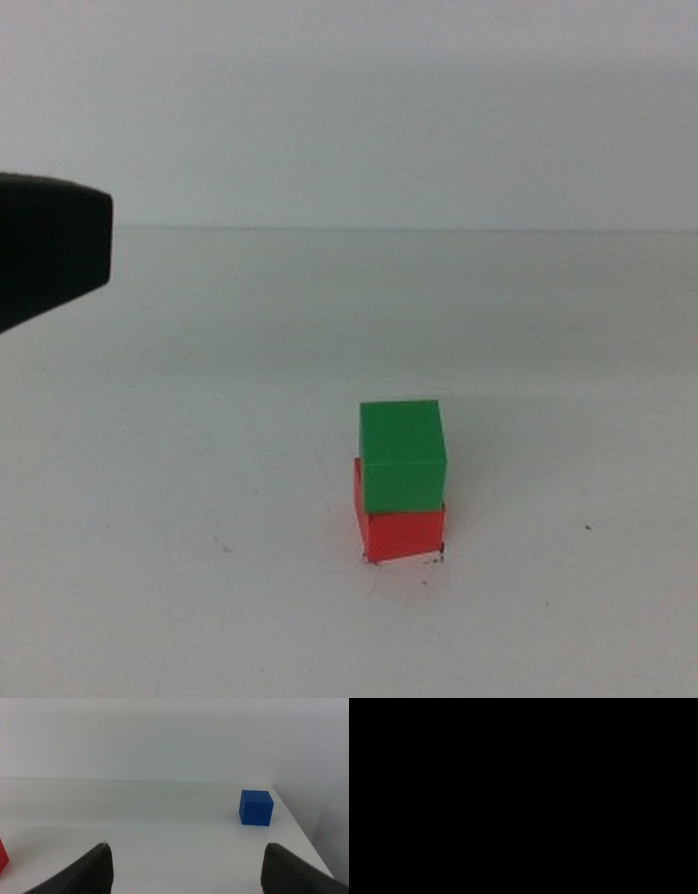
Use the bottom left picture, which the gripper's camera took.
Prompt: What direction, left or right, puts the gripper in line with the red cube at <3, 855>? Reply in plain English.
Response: Compared with the jaws, the red cube at <3, 855> is off to the left.

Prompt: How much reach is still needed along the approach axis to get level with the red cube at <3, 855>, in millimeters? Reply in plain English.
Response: The remaining forward travel before the fingers are even with the red cube at <3, 855> is 202mm.

